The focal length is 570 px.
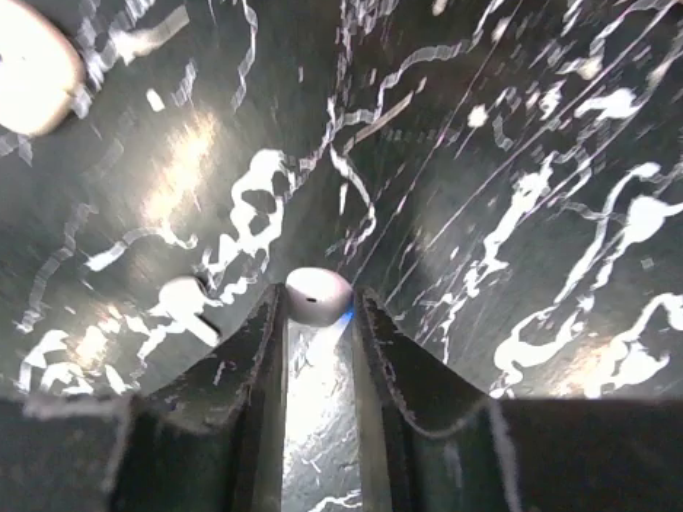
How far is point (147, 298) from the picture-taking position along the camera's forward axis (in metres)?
0.251

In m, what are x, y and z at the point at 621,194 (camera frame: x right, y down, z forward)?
(0.115, -0.026, 0.235)

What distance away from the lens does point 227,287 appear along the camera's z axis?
0.815 ft

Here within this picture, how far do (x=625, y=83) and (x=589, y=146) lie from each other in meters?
0.029

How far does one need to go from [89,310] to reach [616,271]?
228 mm

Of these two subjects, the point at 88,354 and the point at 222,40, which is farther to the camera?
the point at 88,354

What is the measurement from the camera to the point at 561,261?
240mm

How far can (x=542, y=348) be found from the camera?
9.63 inches

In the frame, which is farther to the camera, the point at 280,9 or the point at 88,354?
the point at 88,354

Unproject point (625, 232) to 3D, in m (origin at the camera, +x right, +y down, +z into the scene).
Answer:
(0.117, -0.010, 0.237)

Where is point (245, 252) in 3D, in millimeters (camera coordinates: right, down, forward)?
(-42, -2, 246)

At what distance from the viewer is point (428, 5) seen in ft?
0.754

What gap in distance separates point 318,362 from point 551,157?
131mm

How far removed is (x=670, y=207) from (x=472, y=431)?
0.763 feet

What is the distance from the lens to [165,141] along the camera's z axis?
242 mm

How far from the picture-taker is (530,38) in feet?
0.752

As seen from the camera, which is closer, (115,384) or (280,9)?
(280,9)

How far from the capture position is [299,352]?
0.822 ft

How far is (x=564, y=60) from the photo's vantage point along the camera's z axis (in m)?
0.230

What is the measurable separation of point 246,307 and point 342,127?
0.289 feet

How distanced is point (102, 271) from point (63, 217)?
0.030 meters
